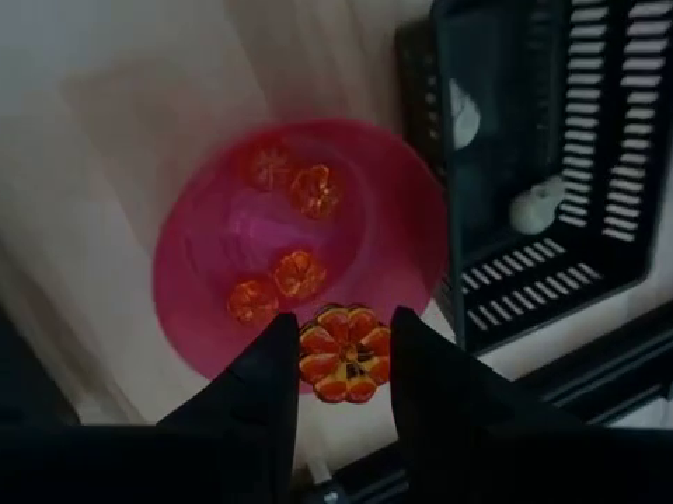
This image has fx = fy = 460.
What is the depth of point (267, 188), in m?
0.20
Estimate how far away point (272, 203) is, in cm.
20.3
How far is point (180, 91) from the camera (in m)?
0.17
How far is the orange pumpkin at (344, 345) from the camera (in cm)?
10.3
